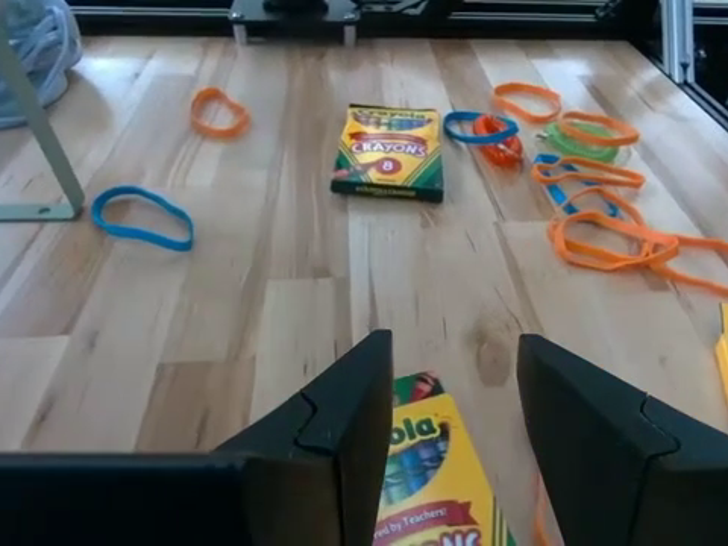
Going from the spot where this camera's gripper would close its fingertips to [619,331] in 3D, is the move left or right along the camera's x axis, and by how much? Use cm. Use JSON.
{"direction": "right", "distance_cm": 11.1}

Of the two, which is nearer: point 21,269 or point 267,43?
point 21,269

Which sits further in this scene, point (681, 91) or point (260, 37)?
point (260, 37)

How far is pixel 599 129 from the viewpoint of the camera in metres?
0.381

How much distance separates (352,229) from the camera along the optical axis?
0.303 meters

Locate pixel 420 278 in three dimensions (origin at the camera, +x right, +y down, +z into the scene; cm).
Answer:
(3.2, 0.3, 27.3)

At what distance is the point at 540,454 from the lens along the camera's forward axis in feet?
0.296

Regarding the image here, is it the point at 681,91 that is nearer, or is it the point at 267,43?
the point at 681,91

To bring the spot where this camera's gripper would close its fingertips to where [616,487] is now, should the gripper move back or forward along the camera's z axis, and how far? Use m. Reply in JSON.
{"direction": "back", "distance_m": 0.045}

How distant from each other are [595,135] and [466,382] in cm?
24.7

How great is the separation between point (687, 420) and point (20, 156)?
1.393 ft

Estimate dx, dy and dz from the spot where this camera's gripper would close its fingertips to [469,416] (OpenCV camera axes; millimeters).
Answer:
(25, 43, 103)

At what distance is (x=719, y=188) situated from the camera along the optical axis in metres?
0.330

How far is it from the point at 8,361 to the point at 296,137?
0.234 m

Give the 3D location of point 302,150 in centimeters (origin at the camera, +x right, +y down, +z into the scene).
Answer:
(-4.5, -9.0, 37.0)

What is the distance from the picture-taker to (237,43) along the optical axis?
1.727 feet

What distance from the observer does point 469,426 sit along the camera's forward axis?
0.680 feet

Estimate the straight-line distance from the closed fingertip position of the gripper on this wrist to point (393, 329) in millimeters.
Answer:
140

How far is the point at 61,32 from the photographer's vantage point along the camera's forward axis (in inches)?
16.49

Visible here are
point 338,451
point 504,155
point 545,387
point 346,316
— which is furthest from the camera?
point 504,155

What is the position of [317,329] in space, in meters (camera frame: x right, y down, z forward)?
(-0.022, 0.028, 0.249)

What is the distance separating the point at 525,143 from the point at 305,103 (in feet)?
0.616

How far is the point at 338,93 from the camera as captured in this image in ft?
1.450

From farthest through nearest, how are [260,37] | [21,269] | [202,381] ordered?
[260,37], [21,269], [202,381]

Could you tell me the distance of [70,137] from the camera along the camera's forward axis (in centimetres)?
38.6

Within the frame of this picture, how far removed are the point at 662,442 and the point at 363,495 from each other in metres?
0.043

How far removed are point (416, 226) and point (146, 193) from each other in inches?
6.75
